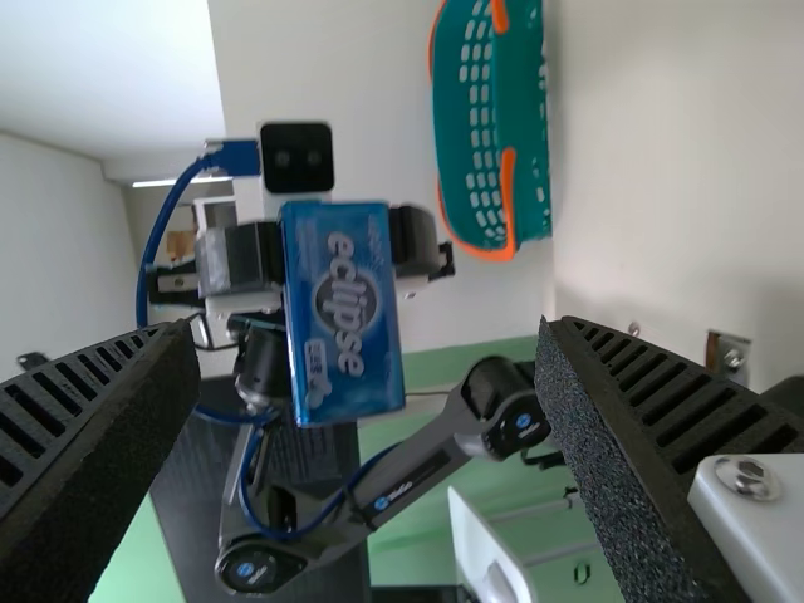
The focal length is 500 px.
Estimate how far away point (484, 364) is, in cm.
52.2
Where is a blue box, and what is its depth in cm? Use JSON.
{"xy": [339, 263], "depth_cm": 17.4}
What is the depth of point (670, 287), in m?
0.42
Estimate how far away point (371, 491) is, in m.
0.50
